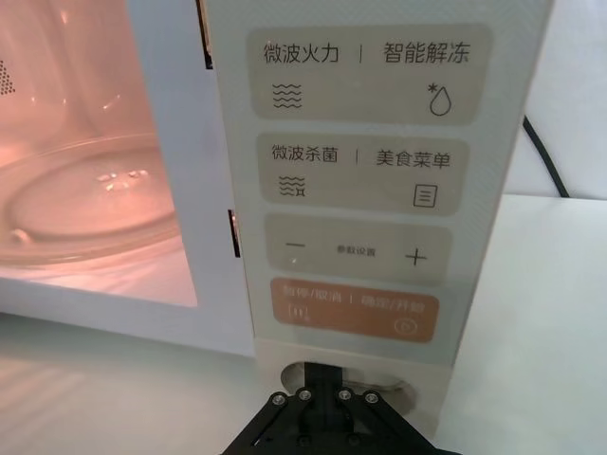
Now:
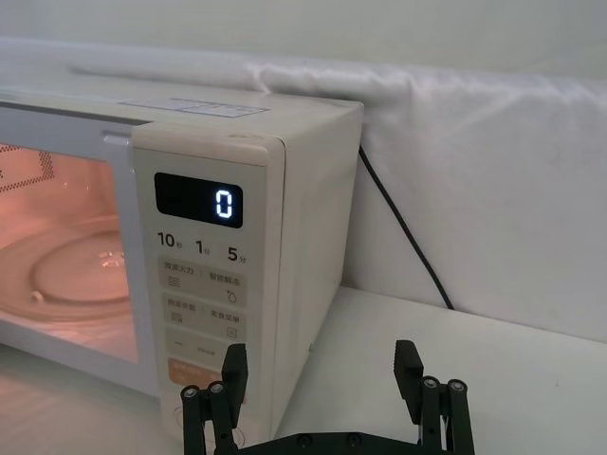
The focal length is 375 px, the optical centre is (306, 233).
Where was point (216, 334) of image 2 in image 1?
[385, 206]
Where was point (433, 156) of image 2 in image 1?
out of view
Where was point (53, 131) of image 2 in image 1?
out of view
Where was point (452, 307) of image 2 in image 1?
[568, 195]
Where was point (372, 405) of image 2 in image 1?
[535, 322]
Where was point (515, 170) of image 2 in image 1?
out of view
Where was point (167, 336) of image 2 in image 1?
[269, 236]
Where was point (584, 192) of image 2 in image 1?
out of view
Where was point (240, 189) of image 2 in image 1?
out of view
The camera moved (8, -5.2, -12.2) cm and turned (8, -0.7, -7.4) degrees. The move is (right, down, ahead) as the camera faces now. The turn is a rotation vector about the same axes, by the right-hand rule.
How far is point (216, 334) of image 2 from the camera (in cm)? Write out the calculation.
Same point in image 1: (385, 206)
Lens distortion: small
With the camera's turn undone = (385, 206) rotated by (-8, 0.7, 7.4) degrees = (389, 269)
Parallax in x = 389 - 216 = 173 px
Pixels from centre = 389 - 306 = 83 px
Depth = (focal length * move right - pixels from centre * move ahead) / parallax = (375 * 8 - 83 * (-12.2)) / 173 = (3000 - (-1012.6)) / 173 = 4012.6 / 173 = 23.2 cm
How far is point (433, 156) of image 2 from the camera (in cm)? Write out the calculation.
Same point in image 1: out of view, so can't triangulate
Depth ≈ 43.2 cm
